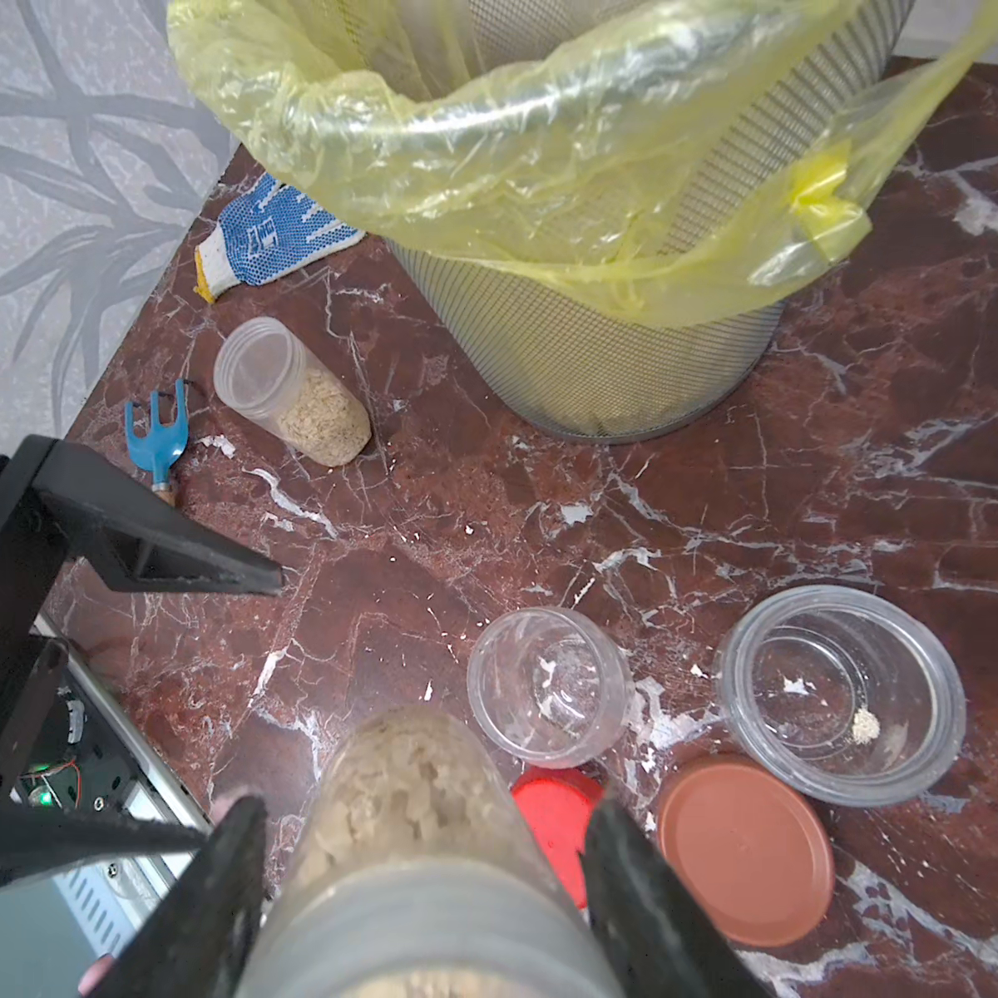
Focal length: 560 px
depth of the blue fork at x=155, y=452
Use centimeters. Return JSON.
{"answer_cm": 54.7}
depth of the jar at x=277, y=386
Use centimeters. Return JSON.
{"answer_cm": 36.9}
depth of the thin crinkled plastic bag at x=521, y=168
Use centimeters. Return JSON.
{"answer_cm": 15.1}
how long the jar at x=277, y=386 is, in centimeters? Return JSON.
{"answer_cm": 12.6}
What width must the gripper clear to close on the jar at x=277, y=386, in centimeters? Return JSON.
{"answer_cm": 5.9}
